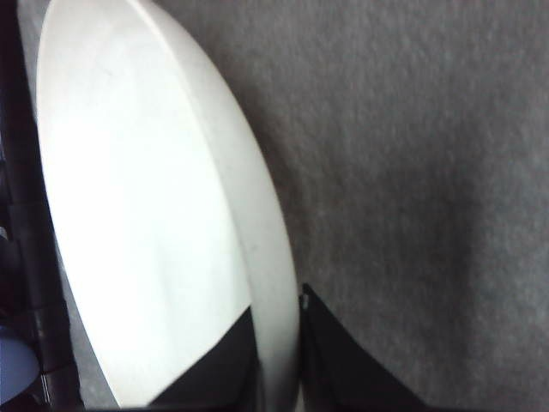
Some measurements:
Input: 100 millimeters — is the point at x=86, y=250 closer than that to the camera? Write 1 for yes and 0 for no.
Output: 0
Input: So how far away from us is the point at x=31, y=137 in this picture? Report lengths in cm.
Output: 26.0 centimeters or so.
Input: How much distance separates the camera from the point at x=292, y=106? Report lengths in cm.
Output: Roughly 14.7 centimeters from the viewpoint.
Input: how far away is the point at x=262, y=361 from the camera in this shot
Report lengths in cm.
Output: It's 8.6 centimeters away.
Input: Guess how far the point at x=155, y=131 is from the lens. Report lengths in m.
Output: Roughly 0.169 meters from the viewpoint.
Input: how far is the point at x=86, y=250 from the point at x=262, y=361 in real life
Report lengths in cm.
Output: Estimated: 18.2 centimeters.
